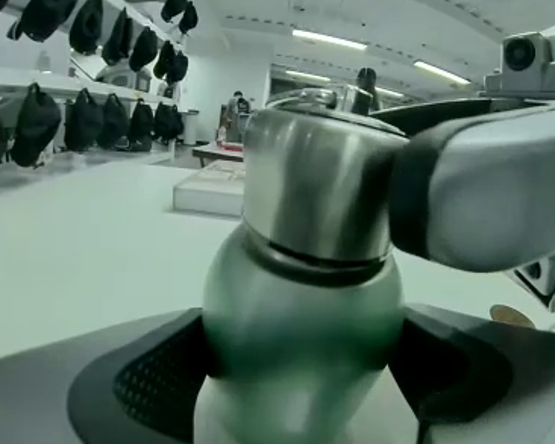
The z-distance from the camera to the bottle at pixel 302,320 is 7 centimeters.
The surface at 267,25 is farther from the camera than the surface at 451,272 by 289 centimeters.
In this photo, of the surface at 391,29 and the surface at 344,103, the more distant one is the surface at 391,29.
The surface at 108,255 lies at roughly 21 centimeters from the camera.
